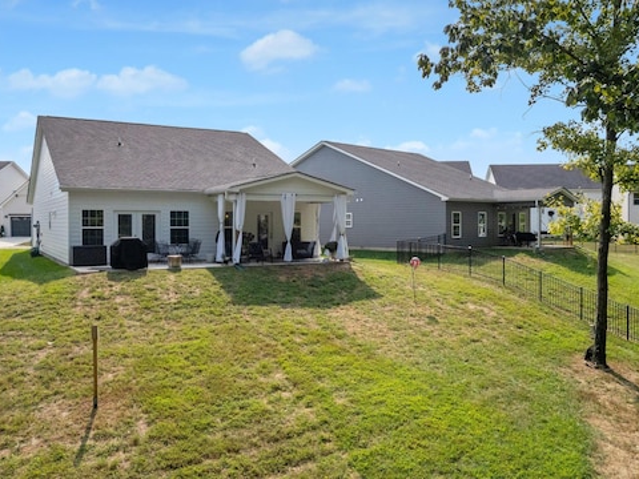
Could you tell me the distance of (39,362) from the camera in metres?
9.13

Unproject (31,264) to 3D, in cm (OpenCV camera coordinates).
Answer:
(-1029, 88, 1858)

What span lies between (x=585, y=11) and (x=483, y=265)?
12.1 meters

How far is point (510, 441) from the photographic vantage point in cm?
765

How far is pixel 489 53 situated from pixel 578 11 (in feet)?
11.5

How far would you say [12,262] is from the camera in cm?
1932

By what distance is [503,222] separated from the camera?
28327 mm

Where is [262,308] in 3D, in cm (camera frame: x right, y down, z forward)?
(-140, 170, 1278)

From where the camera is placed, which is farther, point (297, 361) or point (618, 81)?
point (297, 361)

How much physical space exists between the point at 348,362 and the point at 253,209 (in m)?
12.1

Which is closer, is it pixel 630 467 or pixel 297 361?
pixel 630 467

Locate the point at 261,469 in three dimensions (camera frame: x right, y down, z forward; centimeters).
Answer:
(-75, 298, 667)

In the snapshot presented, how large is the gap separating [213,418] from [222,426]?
0.25 m

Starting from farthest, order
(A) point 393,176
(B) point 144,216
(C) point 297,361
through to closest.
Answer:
(A) point 393,176 → (B) point 144,216 → (C) point 297,361

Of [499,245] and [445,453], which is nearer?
[445,453]

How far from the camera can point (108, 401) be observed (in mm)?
8017

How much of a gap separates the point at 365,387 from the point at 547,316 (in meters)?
8.04

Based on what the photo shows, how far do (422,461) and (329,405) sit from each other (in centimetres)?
177

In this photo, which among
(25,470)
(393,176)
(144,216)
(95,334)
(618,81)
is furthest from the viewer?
(393,176)

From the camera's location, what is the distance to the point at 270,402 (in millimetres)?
8223

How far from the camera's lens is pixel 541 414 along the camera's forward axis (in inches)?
337

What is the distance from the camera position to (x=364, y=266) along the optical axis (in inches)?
699

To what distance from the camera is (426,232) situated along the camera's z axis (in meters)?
25.3
